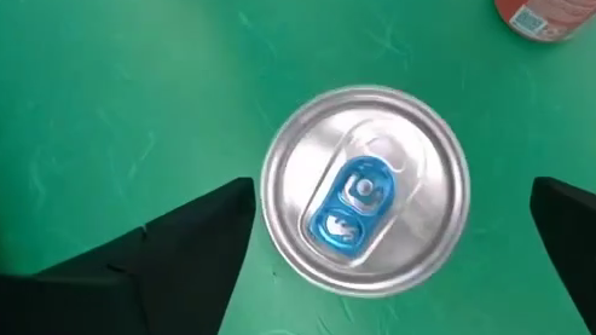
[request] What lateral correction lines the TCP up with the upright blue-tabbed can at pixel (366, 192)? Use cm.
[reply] left: 0.8
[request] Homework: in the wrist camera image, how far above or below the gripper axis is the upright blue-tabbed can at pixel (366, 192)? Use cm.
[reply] up: 0.4
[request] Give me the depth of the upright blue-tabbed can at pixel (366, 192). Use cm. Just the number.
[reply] 10.2
